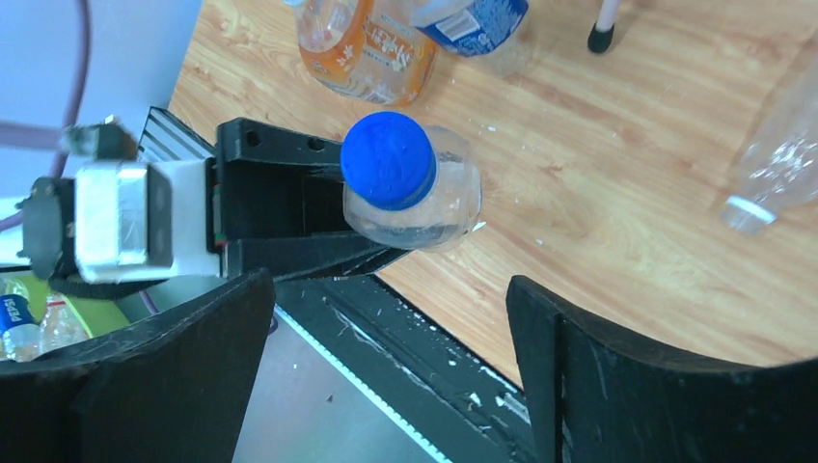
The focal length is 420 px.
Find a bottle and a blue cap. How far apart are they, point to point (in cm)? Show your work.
Bottle: pixel (368, 55), depth ~ 37.1 cm
Blue cap: pixel (387, 154), depth ~ 12.8 cm
Gap across the image ~ 13.6 cm
Depth gap = 37.1 - 12.8 = 24.3 cm
Distance = sqrt(gap across the image**2 + depth gap**2) = sqrt(13.6**2 + 24.3**2) = 27.8 cm
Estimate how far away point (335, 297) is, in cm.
52.7
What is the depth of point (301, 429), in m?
0.56
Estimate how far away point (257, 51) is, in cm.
58.4
